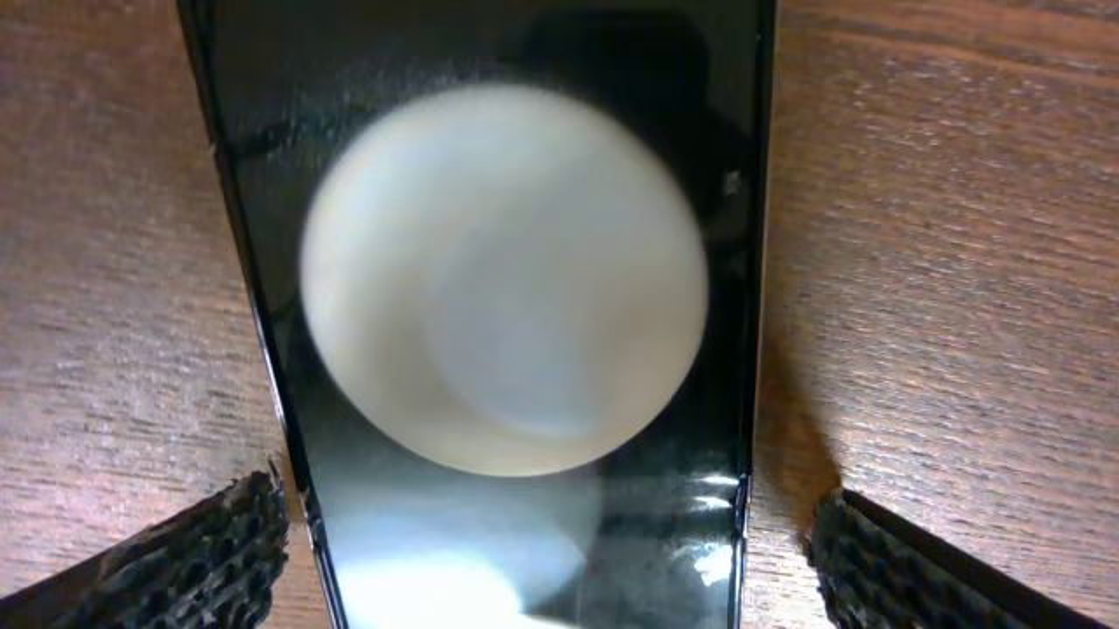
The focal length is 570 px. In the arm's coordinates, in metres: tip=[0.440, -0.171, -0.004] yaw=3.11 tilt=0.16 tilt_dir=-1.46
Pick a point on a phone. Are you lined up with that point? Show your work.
Phone: pixel (600, 544)
Where the gripper would land: (554, 513)
Offset right in the picture ≈ 0.008 m
Offset up in the picture ≈ -0.006 m
Picture right, in the arm's axes = (cos(yaw), sin(yaw)) = (cos(3.11), sin(3.11)) = (-1.000, 0.032)
Picture up, in the arm's axes = (-sin(yaw), cos(yaw)) = (-0.032, -1.000)
Move = offset right × picture right + offset up × picture up = 0.008 × (-1.000, 0.032) + (-0.006) × (-0.032, -1.000) = (-0.008, 0.006) m
Goal = tip + move = (0.440, -0.171) + (-0.008, 0.006) = (0.432, -0.165) m
Distance to move = √((-0.008)² + 0.006²) = 0.010 m
Lined up (within 0.02 m)? 0.010 < 0.02, so yes
